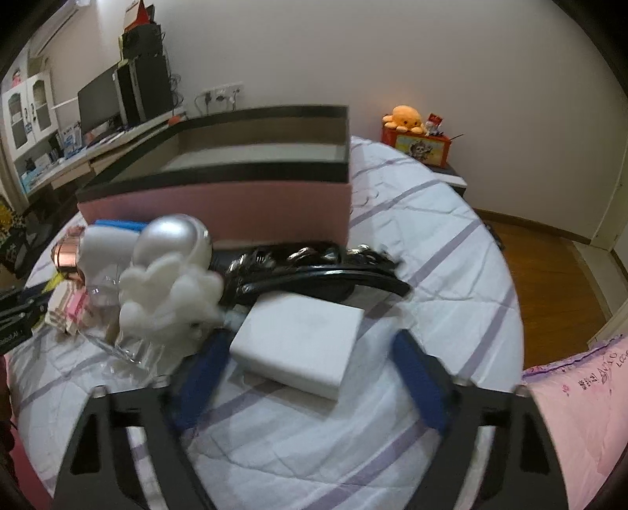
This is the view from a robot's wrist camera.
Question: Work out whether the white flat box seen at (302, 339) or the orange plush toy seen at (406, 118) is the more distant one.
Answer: The orange plush toy.

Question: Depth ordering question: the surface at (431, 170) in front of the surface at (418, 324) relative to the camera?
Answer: No.

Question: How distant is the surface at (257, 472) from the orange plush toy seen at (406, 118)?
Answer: Roughly 46.0in.

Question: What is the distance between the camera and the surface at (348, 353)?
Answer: Roughly 3.4in.

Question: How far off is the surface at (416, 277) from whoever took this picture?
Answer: Roughly 5.3in.

